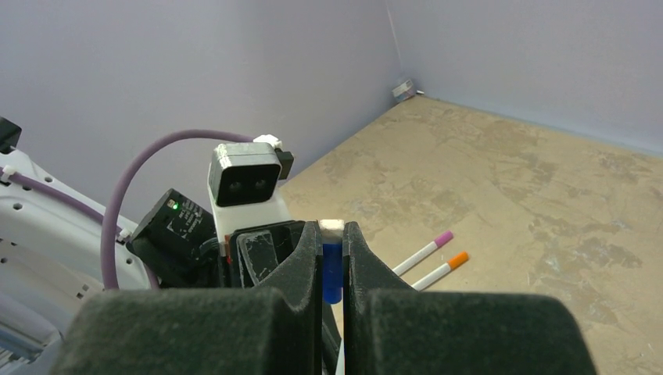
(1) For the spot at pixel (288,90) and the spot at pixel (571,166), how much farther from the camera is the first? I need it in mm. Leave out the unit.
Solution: 235
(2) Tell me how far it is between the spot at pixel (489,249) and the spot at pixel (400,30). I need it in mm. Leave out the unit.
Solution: 586
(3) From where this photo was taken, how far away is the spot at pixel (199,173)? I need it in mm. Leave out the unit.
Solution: 733
